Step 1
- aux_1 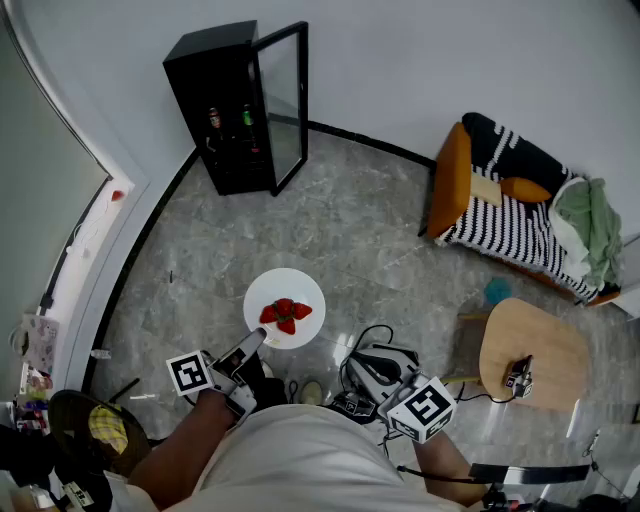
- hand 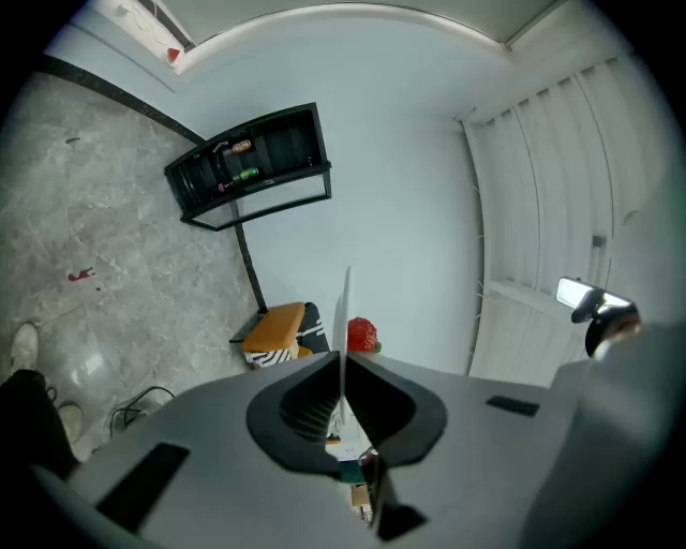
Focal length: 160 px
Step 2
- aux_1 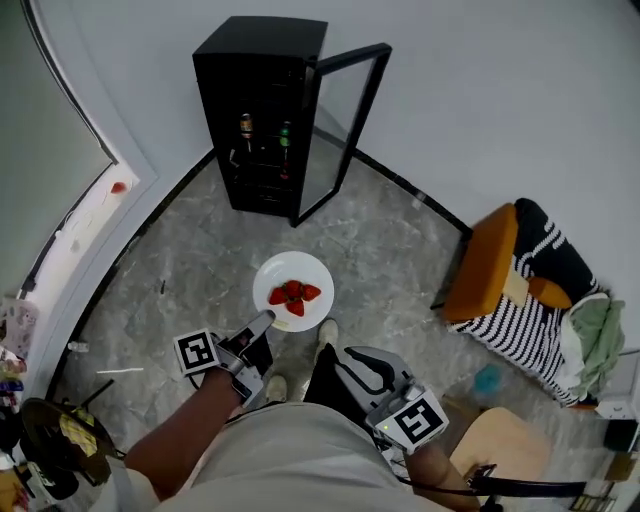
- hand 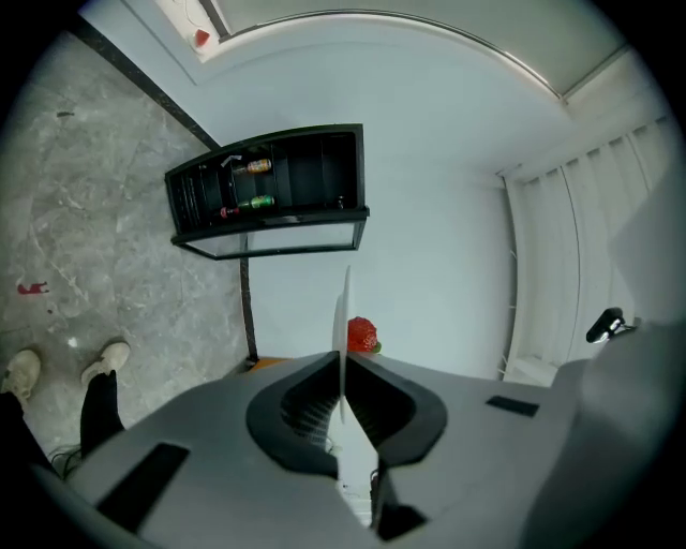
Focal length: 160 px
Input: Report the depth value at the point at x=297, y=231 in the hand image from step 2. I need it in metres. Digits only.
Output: 0.94
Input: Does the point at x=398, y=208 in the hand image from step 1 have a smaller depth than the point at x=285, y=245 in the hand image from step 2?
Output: no
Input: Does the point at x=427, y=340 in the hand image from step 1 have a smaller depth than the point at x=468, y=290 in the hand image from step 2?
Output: no
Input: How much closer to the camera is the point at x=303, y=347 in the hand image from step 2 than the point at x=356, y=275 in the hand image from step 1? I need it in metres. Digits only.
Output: 0.33
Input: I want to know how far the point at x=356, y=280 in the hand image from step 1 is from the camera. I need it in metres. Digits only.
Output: 1.59
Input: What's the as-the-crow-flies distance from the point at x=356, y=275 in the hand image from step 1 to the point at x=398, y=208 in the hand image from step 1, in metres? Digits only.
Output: 0.77
